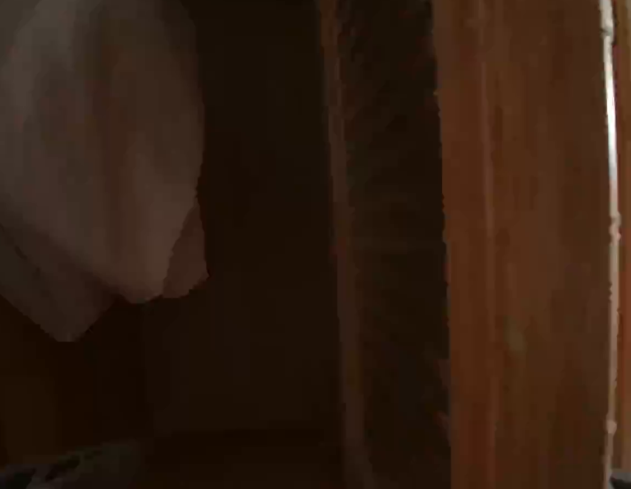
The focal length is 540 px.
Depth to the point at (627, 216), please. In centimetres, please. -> 10 centimetres.
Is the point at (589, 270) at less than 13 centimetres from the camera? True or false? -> true
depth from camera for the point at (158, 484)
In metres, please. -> It's about 0.30 metres away.
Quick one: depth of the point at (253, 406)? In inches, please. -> 15 inches.
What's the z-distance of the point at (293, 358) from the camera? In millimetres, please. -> 380 millimetres, roughly.
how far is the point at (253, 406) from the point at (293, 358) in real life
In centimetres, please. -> Roughly 5 centimetres.
